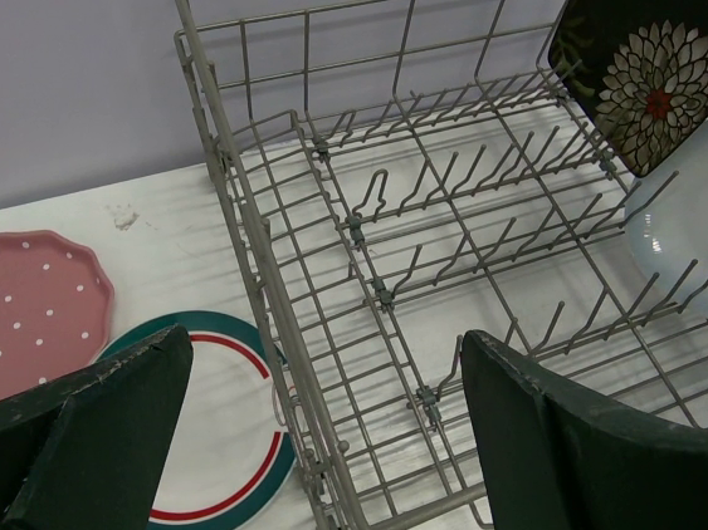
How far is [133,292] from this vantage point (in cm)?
48.3

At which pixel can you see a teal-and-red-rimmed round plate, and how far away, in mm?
[219,442], 416 mm

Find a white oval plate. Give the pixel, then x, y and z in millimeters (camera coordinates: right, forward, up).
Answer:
[697,229], at (321, 467, 33)

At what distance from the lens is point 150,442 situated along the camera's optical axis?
118mm

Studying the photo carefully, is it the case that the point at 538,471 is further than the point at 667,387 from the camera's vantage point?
No

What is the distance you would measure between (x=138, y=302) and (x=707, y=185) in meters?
0.547

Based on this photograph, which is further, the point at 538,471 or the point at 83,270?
the point at 83,270

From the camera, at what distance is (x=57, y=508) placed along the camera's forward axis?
80 mm

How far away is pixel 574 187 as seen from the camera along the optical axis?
0.567 m

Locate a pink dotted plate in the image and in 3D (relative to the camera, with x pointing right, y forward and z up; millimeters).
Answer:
(18,310), at (-318, 454, -43)

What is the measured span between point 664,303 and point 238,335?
1.316ft

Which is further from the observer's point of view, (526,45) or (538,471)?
(526,45)

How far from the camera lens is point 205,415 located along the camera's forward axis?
1.401ft

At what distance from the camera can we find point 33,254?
1.584 ft

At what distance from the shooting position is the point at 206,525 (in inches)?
15.08

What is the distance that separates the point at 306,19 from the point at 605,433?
47.3 cm

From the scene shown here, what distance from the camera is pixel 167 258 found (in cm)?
50.5

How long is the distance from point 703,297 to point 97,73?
1.935 ft

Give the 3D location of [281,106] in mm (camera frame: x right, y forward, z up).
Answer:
(-80, 543, 173)

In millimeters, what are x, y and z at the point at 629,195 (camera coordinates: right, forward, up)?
(263, 477, 66)
